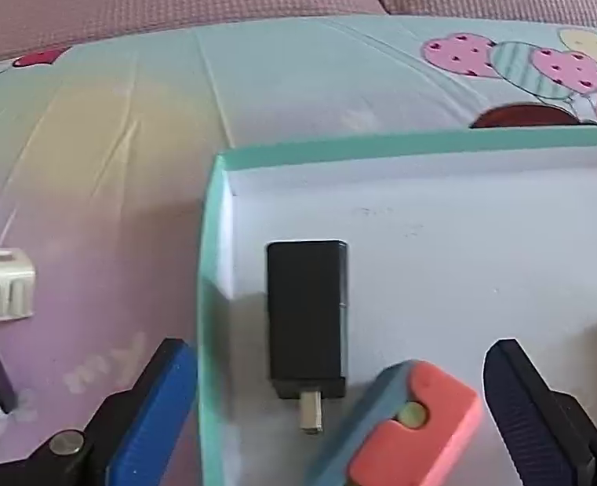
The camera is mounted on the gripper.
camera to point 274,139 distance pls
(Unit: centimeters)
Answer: 26.1 cm
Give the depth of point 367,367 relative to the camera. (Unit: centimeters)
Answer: 19.1 cm
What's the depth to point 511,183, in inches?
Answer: 9.3 in
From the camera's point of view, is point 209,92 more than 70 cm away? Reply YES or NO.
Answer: NO
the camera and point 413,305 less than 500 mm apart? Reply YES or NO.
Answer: YES
